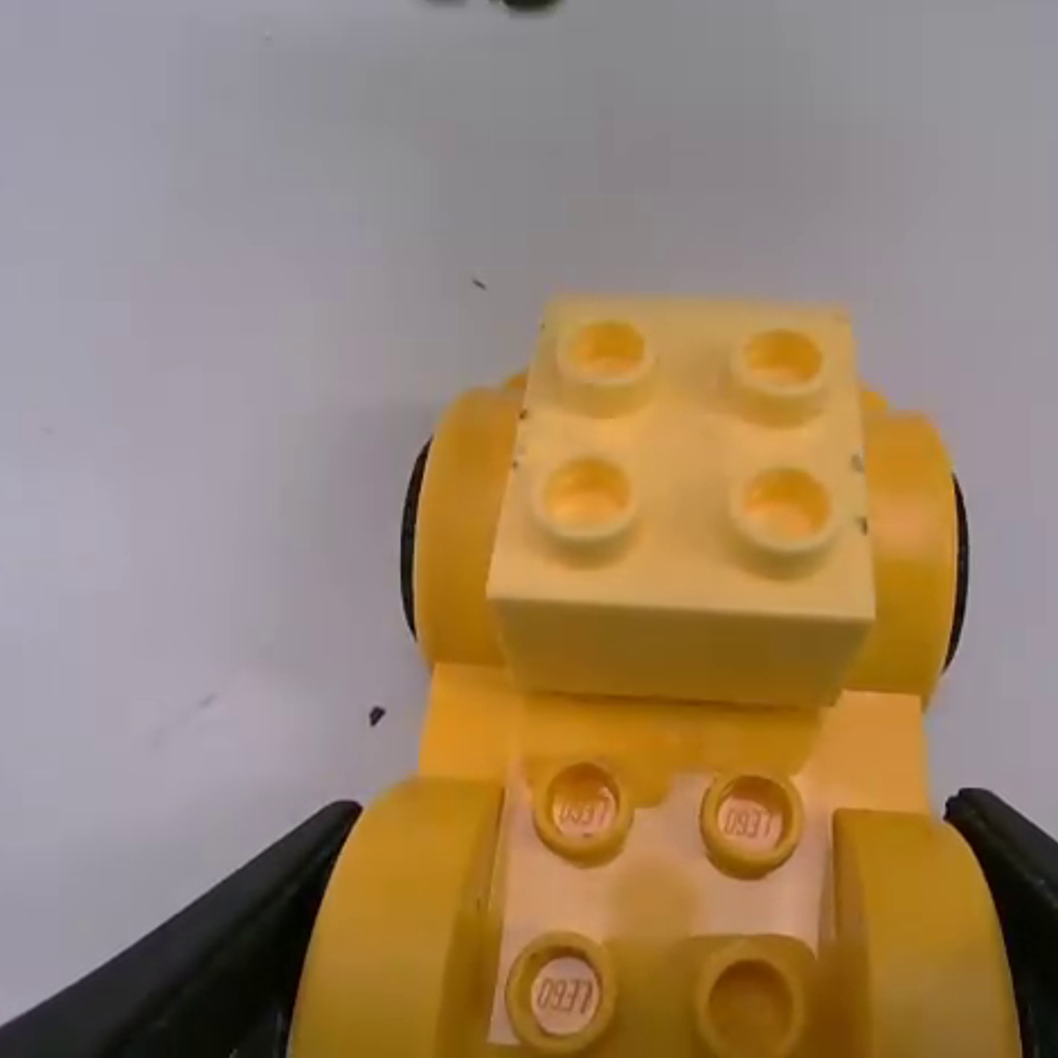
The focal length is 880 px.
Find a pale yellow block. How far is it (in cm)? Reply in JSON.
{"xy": [680, 642], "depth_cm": 7.7}
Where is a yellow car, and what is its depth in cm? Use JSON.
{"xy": [890, 743], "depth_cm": 8.9}
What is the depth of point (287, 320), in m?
0.146
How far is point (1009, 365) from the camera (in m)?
0.142
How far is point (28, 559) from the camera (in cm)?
12.2
